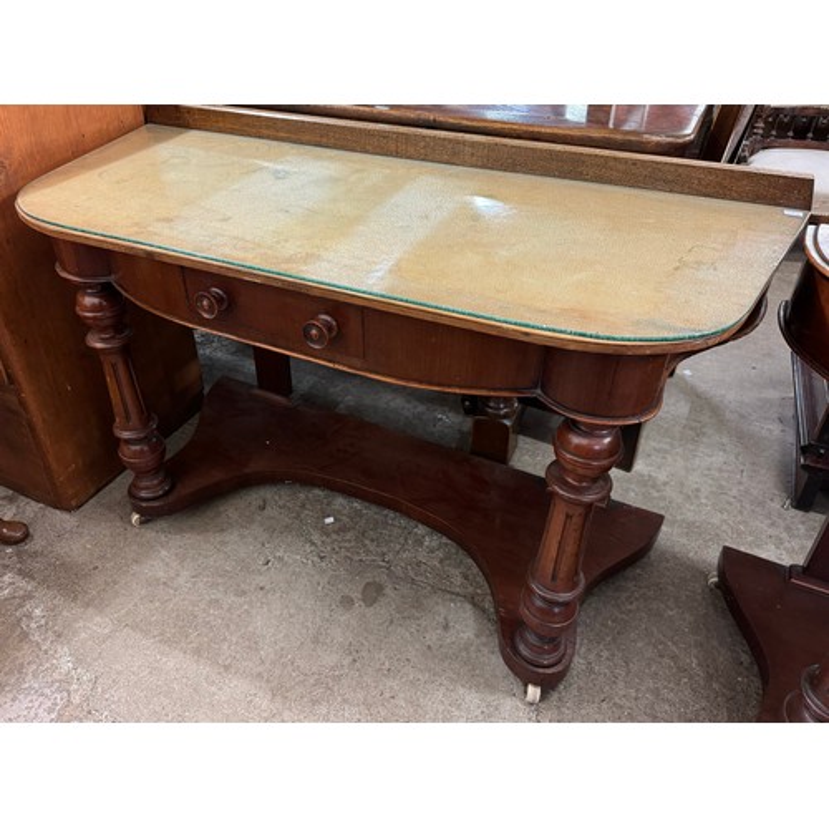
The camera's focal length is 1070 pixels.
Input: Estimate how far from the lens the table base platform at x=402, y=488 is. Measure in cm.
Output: 220.9 centimeters
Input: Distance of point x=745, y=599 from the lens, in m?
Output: 1.985 meters
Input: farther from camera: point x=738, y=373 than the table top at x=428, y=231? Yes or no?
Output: Yes
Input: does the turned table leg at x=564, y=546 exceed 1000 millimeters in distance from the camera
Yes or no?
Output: Yes
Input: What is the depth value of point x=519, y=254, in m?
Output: 1.596 meters
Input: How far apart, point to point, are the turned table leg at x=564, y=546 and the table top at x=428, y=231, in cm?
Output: 54.5 centimeters
